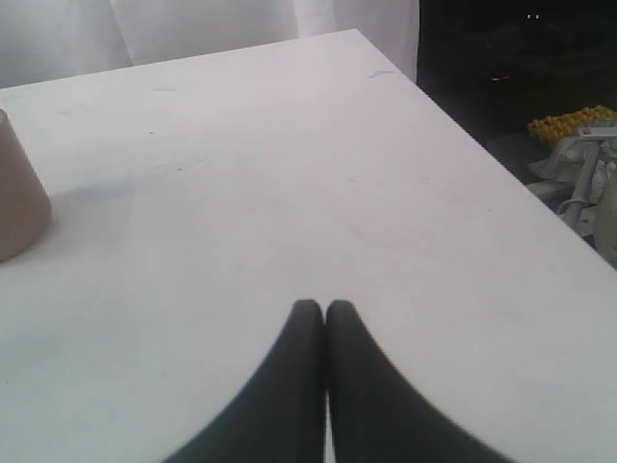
The camera is separated from point (315, 71) by 65.7 centimetres.
The straight-line distance between point (516, 343) and point (446, 185) is 16.8 centimetres.
Looking at point (446, 185) and point (516, 343), the camera sits closer to point (516, 343).
